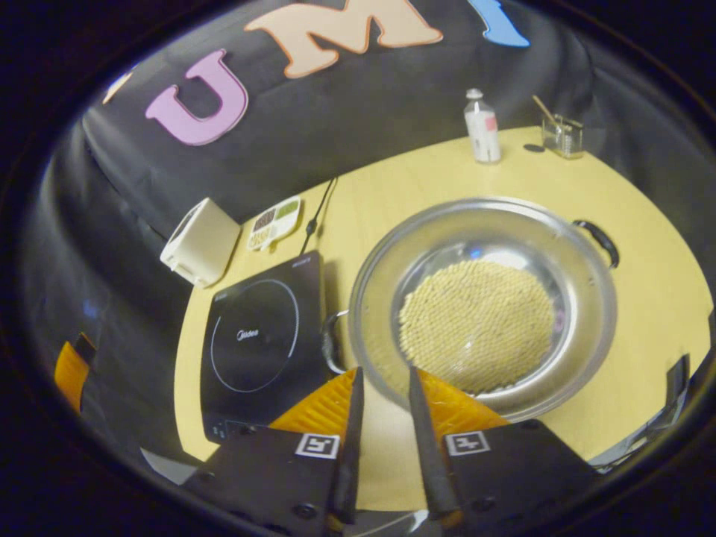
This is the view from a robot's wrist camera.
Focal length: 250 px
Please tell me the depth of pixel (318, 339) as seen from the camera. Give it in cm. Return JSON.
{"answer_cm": 27.2}

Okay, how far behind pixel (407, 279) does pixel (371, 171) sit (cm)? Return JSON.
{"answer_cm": 26.6}

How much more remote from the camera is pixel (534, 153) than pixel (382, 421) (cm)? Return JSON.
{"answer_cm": 14.6}

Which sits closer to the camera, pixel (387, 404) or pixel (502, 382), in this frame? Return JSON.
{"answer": "pixel (502, 382)"}

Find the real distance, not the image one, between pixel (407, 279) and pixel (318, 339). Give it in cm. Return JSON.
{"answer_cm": 14.0}

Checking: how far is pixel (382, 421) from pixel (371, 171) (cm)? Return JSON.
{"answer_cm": 58.9}

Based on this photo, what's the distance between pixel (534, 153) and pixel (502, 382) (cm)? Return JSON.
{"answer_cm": 53.4}

